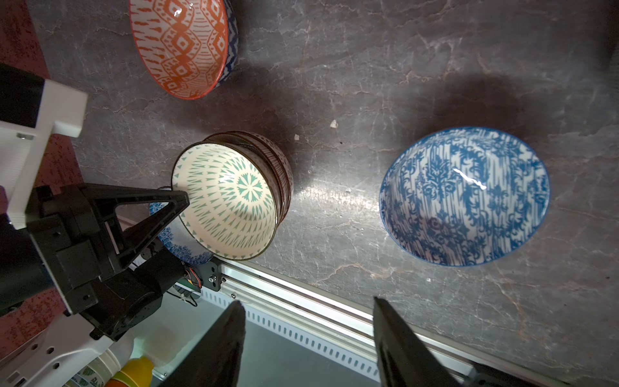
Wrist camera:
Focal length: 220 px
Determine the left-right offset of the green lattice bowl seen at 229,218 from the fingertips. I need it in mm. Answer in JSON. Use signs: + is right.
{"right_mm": -93}
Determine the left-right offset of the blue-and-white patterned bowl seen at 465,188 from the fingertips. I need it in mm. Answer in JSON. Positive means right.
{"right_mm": 156}
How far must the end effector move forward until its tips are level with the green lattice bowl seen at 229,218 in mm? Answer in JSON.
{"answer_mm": 153}
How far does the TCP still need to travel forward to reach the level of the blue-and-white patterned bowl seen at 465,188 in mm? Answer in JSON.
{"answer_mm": 131}
